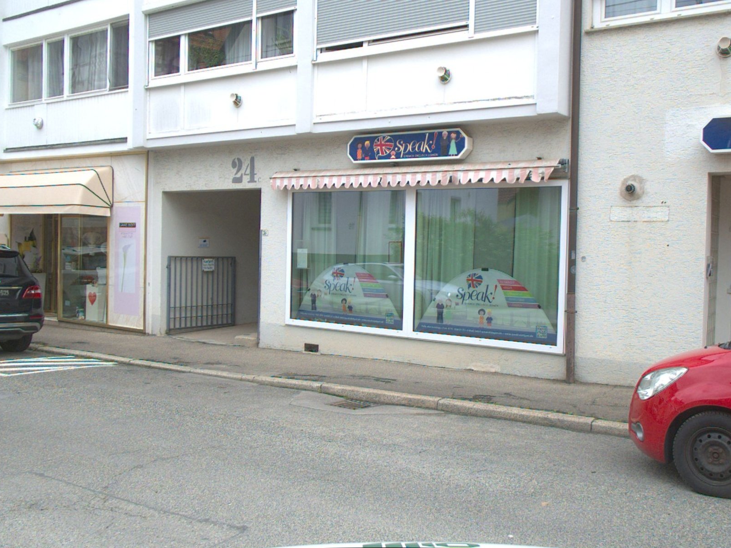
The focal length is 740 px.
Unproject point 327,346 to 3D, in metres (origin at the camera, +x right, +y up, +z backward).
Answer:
(-0.61, -1.10, -11.77)

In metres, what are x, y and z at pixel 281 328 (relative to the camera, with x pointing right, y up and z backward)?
(-1.39, -0.86, -12.35)

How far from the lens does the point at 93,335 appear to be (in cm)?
1484

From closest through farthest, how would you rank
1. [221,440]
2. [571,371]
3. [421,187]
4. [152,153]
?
[221,440] → [571,371] → [421,187] → [152,153]

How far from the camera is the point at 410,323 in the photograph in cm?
1083

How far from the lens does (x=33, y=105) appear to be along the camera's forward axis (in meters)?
16.1

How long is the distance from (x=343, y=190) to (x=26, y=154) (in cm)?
855

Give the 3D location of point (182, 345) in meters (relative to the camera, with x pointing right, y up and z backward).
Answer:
(-3.32, -1.22, -13.43)

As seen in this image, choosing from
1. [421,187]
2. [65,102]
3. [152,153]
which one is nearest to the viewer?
[421,187]

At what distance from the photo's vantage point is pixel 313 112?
37.2 feet

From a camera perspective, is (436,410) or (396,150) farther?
(396,150)

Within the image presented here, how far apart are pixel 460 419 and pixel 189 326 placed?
7983 mm

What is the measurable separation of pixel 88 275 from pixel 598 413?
1456 centimetres

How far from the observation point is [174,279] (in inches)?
564

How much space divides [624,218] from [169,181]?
845 centimetres

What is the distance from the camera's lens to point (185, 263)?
14517 mm

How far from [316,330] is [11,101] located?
977cm

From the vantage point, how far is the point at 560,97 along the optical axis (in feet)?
30.0

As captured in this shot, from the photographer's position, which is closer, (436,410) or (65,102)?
(436,410)

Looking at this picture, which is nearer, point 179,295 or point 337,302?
point 337,302

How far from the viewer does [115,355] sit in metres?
12.4

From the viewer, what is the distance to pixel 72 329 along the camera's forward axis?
1553cm

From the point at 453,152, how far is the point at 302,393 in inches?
148
